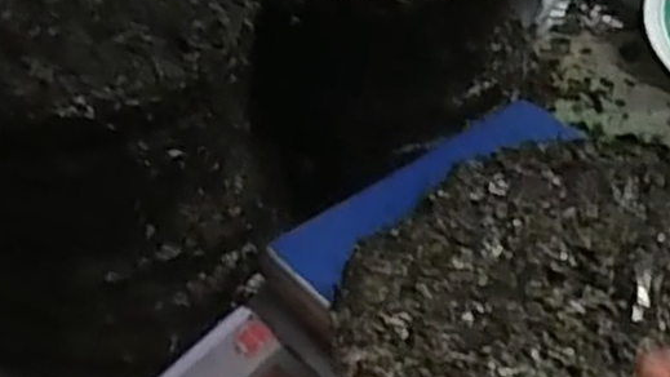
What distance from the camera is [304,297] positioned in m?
0.48

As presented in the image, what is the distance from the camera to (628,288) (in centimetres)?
41.3

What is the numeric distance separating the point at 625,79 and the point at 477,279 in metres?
0.42

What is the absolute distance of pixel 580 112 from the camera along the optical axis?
752 mm

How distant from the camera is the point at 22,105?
0.45m

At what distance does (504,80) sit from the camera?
2.122 feet

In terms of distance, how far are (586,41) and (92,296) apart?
50.8 cm

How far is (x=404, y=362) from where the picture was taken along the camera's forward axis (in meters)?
0.39

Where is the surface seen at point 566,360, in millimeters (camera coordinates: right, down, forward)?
(97, 72, 391)

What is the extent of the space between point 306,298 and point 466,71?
0.692ft

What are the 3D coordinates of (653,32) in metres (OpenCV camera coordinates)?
(0.265, -0.129, 0.765)

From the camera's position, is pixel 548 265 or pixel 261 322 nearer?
pixel 548 265

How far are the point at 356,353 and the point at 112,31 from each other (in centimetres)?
21.8

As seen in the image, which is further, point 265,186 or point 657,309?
point 265,186

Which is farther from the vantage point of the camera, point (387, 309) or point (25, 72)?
point (25, 72)

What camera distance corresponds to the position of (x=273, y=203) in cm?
59.6

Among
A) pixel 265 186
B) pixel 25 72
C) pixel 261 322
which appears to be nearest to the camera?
pixel 25 72

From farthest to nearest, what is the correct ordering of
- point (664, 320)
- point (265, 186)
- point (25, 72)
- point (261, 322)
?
point (265, 186) → point (261, 322) → point (25, 72) → point (664, 320)

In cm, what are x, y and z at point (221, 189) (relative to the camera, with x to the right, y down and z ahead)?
(-6.9, 0.0, 56.4)

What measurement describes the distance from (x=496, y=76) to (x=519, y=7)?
0.19 metres

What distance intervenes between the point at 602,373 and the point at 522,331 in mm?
38

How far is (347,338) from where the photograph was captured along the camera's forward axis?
396mm

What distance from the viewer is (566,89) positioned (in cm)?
77.7
